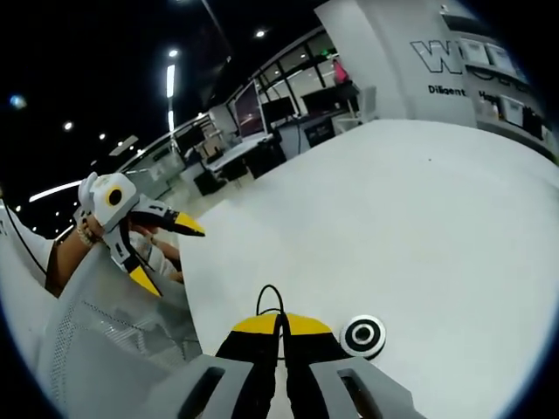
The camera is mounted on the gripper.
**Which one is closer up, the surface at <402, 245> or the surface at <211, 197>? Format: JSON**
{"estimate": "surface at <402, 245>"}

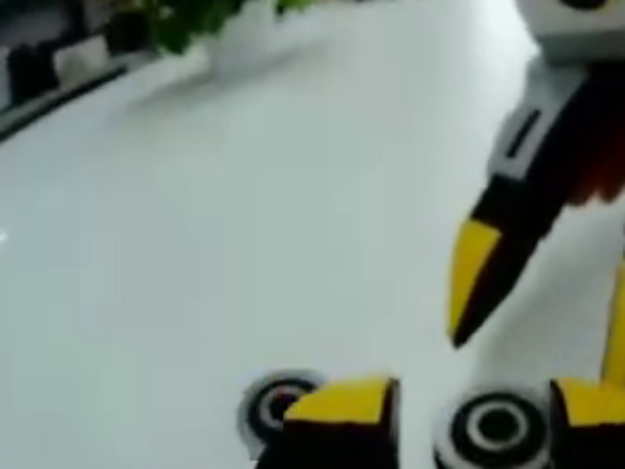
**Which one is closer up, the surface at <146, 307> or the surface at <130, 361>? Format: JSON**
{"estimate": "surface at <130, 361>"}

